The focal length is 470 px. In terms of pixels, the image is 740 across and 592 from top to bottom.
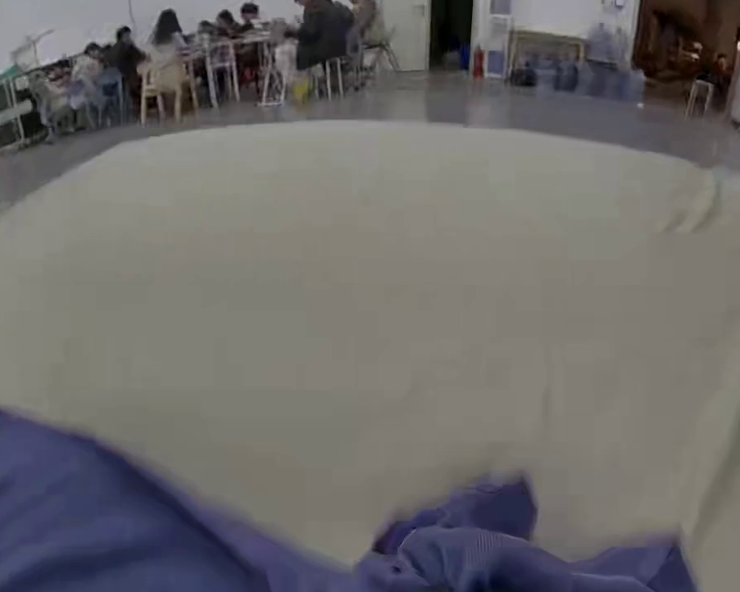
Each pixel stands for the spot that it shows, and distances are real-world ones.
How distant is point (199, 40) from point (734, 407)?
6263 millimetres

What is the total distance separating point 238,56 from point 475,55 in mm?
3071

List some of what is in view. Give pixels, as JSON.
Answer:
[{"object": "blue cloth", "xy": [468, 551]}]

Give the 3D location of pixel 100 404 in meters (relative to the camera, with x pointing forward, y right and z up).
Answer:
(0.342, -0.225, -0.076)

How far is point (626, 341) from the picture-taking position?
351 mm

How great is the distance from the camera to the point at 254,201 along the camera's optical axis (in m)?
0.676

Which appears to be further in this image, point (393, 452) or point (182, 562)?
point (393, 452)

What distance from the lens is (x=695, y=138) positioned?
12.480ft

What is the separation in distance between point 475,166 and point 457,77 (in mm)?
5967

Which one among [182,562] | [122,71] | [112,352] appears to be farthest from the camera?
[122,71]

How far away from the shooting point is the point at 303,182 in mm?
735

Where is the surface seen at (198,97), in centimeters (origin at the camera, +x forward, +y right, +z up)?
(519.1, -209.8, 242.0)

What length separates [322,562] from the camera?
0.218 m

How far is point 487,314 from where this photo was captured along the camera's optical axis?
0.396m

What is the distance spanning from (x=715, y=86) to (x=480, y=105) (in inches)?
169.58

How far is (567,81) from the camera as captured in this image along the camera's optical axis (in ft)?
17.103

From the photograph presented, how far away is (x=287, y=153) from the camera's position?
0.902m
